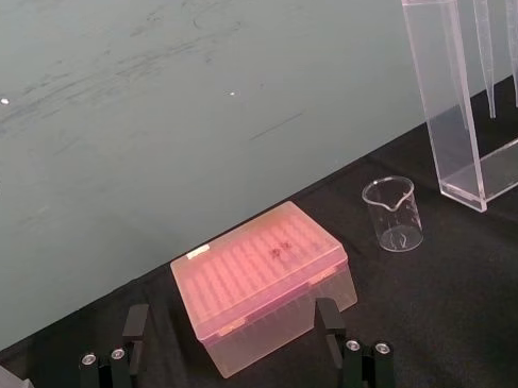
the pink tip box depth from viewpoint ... 0.300 m
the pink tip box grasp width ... 0.116 m
